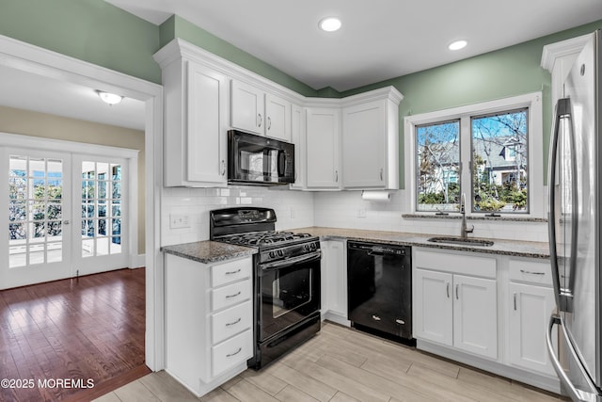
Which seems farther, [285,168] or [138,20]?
[285,168]

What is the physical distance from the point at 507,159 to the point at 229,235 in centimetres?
275

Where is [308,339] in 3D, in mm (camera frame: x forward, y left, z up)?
(2736, -66, -1289)

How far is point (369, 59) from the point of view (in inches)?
118

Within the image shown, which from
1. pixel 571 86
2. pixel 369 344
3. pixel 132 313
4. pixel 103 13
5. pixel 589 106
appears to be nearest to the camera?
pixel 589 106

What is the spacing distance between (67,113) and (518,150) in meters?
6.05

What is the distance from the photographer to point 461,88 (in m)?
2.96

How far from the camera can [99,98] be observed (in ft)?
13.0

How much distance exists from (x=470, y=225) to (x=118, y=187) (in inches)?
224

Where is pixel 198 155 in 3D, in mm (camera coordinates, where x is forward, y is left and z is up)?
(2264, 794, 348)

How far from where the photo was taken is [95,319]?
3.18 metres

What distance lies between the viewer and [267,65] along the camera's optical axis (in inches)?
124

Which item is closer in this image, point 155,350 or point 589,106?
point 589,106

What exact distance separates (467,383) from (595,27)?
9.58 ft

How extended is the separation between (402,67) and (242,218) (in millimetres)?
2328

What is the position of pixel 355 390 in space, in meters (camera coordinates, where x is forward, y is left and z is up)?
(2.03, -0.37, -1.31)

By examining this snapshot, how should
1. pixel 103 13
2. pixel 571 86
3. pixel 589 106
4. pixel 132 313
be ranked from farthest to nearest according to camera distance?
pixel 132 313
pixel 103 13
pixel 571 86
pixel 589 106

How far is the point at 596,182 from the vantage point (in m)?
0.77

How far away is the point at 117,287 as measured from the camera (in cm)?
434

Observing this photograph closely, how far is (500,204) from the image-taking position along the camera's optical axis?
281 cm

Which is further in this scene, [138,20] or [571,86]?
[138,20]

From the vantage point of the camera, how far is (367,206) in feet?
11.5

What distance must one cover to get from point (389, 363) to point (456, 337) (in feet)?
1.86
